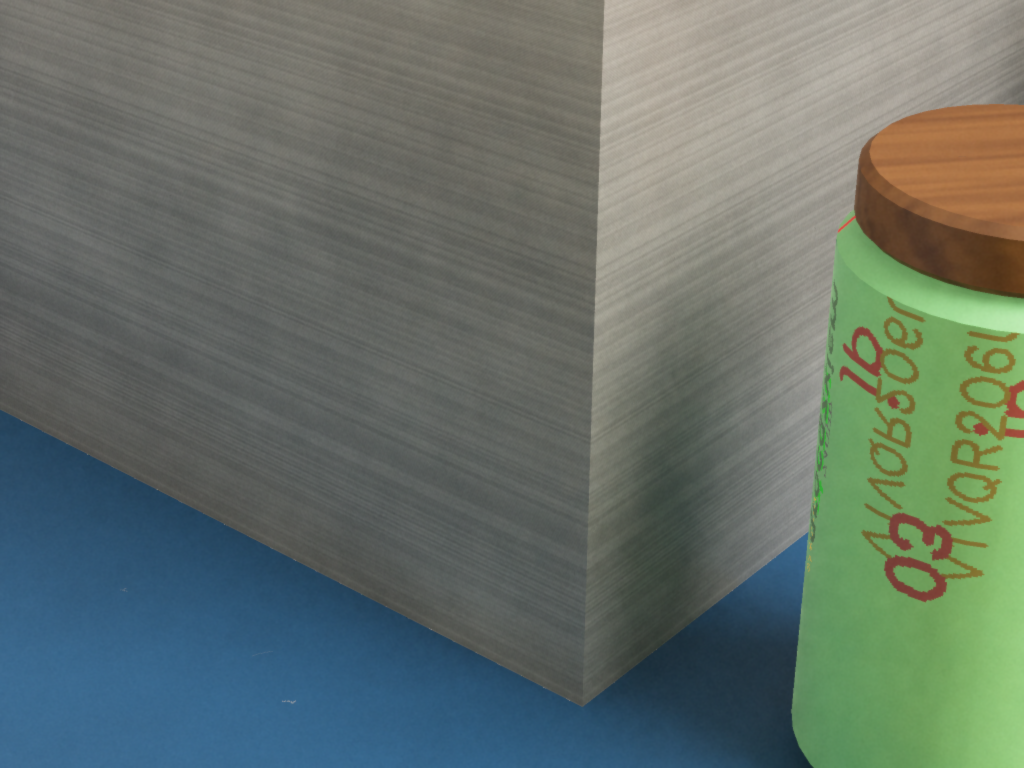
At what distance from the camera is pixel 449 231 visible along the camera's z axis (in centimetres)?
46.4

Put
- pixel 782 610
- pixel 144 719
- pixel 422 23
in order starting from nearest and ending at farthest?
1. pixel 422 23
2. pixel 144 719
3. pixel 782 610

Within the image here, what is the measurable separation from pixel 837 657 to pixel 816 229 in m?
0.120

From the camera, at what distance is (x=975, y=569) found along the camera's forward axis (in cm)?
41.4

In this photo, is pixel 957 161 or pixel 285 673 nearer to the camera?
pixel 957 161

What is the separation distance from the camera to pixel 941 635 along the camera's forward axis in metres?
0.424

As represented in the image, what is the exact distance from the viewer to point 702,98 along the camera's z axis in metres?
0.450

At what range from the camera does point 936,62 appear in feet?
1.757

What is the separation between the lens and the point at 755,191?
1.581 feet

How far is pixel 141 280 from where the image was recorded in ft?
1.803

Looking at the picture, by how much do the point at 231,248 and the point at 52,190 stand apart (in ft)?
0.239

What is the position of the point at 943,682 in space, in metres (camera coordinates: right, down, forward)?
(0.092, 0.064, 0.430)

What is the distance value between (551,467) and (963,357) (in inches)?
4.48

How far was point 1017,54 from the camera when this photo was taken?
1.884 ft

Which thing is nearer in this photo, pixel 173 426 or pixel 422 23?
pixel 422 23

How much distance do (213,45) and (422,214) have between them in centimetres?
7.3

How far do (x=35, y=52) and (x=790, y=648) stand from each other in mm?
256

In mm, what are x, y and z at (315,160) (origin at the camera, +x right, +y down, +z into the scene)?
(-47, -54, 485)

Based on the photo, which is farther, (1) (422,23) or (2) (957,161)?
(1) (422,23)

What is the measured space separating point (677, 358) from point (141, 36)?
16.0 cm

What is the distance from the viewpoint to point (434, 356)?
48.3 cm

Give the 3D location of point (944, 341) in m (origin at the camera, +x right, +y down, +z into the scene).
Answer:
(0.085, -0.008, 0.394)

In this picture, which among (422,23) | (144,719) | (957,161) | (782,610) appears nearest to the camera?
(957,161)
